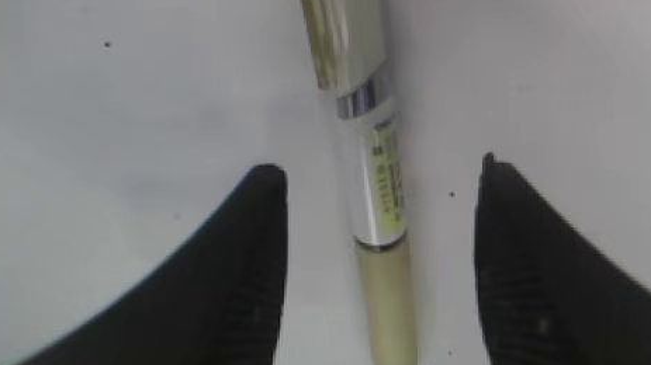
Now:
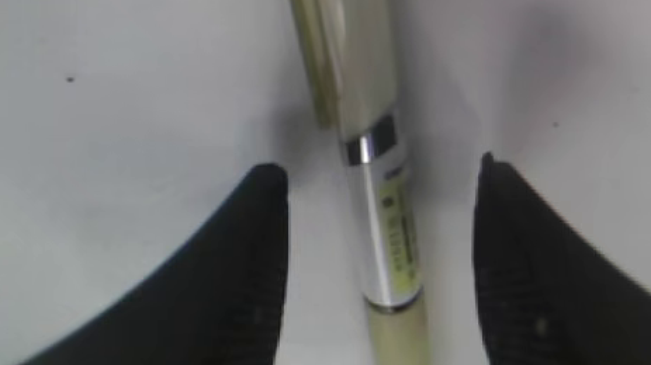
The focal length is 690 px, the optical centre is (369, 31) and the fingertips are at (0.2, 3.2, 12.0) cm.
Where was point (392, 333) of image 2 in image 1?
[380, 270]
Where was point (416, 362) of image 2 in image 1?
[401, 298]
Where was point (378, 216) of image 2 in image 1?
[368, 162]
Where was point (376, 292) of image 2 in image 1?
[365, 233]
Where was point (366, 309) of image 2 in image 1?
[357, 251]
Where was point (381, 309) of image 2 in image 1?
[370, 248]
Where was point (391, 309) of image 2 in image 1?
[379, 248]
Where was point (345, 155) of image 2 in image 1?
[340, 108]
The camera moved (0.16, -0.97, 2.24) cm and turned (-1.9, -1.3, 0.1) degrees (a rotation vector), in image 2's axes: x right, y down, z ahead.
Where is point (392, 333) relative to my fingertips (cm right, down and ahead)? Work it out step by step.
Same point in image 1: (380, 270)
Lens distortion: small
Corrected for the turn = (380, 270) rotated by (1.9, 1.3, -0.1) degrees = (396, 245)
Disparity in y = 245 - 333 = -88 px
Pixels from centre = 245 - 31 = 214 px
Depth = (focal length * move down - pixels from centre * move ahead) / disparity = (690 * (-0.97) - 214 * 2.24) / (-88) = (-669.3 - 479.36) / (-88) = -1148.66 / (-88) = 13.1 cm
Right of the camera = (x - centre x) * depth / focal length = (392 - 369) * 13.1 / 690 = 0.4 cm
Down from the camera = (y - centre y) * depth / focal length = (333 - 31) * 13.1 / 690 = 5.7 cm
From the fingertips = (right, down, depth) - fingertips = (0.4, 5.7, 13.1) - (0.2, 3.2, 12.0) = (0.2, 2.5, 1.1) cm
If I closed now, would that point be between the fingertips? no
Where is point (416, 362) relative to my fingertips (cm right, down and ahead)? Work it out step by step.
Same point in image 1: (401, 298)
Lens distortion: small
Corrected for the turn = (401, 298) rotated by (1.9, 1.3, -0.1) degrees = (417, 272)
Disparity in y = 272 - 362 = -90 px
Pixels from centre = 272 - 31 = 241 px
Depth = (focal length * move down - pixels from centre * move ahead) / disparity = (690 * (-0.97) - 241 * 2.24) / (-90) = (-669.3 - 539.84) / (-90) = -1209.14 / (-90) = 13.4 cm
Right of the camera = (x - centre x) * depth / focal length = (416 - 369) * 13.4 / 690 = 0.9 cm
Down from the camera = (y - centre y) * depth / focal length = (362 - 31) * 13.4 / 690 = 6.4 cm
From the fingertips = (right, down, depth) - fingertips = (0.9, 6.4, 13.4) - (0.2, 3.2, 12.0) = (0.7, 3.2, 1.4) cm
If I closed now, would that point be between the fingertips? no
